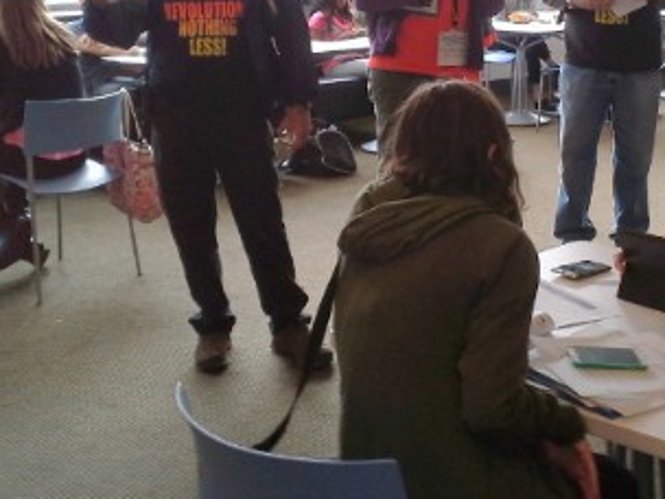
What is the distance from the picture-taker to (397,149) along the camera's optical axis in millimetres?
1897

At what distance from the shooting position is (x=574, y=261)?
90.2 inches

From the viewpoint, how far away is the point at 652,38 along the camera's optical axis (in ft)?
13.8

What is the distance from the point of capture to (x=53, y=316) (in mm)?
4250

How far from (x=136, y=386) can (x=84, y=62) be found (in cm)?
316

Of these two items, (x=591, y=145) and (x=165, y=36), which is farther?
(x=591, y=145)

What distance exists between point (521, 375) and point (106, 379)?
2243mm

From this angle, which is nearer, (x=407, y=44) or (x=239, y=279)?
(x=407, y=44)

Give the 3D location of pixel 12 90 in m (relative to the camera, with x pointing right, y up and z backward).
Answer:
(-1.21, 0.60, -4.45)

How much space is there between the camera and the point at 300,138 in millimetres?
3544

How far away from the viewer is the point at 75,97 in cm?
460

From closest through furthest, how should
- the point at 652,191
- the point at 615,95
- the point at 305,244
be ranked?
the point at 615,95, the point at 305,244, the point at 652,191

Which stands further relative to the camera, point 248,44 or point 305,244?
point 305,244

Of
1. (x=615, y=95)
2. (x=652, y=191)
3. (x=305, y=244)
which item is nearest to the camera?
(x=615, y=95)

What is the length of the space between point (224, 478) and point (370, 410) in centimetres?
28

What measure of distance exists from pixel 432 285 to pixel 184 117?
193 cm

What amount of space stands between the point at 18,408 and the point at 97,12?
45.6 inches

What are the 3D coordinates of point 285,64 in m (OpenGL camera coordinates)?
(-0.14, 0.55, -3.52)

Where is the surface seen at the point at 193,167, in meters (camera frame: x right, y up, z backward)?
(-0.41, 0.24, -3.50)

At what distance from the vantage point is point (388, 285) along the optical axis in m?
1.67

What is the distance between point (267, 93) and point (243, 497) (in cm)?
219

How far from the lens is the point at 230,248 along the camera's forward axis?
5126 millimetres

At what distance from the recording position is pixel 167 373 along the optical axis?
369 centimetres
